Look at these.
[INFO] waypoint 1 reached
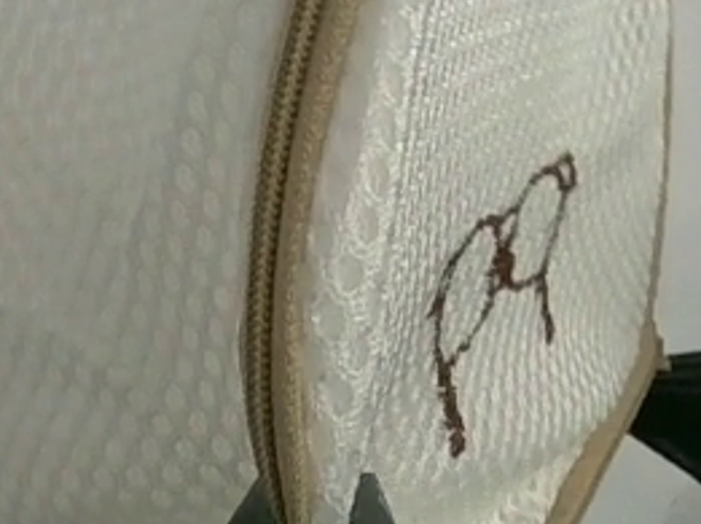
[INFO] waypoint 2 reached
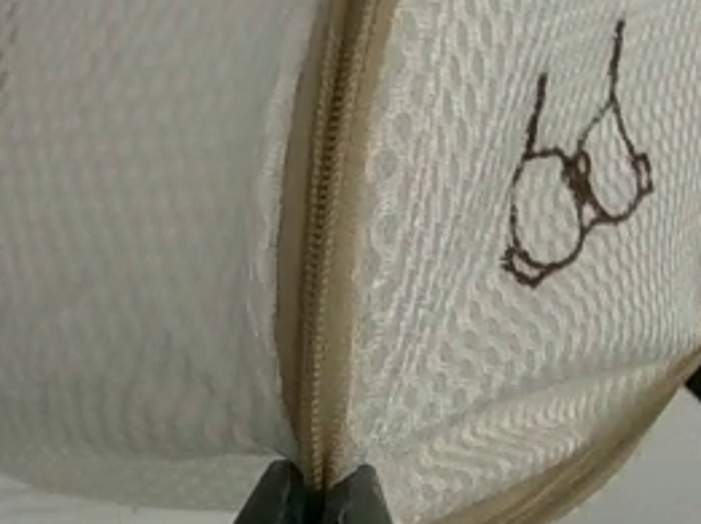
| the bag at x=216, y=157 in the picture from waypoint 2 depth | 0.139 m |
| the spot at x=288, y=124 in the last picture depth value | 0.133 m |
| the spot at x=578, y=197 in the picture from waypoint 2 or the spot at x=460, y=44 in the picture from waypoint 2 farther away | the spot at x=578, y=197 in the picture from waypoint 2 |
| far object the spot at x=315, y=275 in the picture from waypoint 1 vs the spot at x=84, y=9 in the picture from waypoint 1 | the spot at x=84, y=9 in the picture from waypoint 1 |
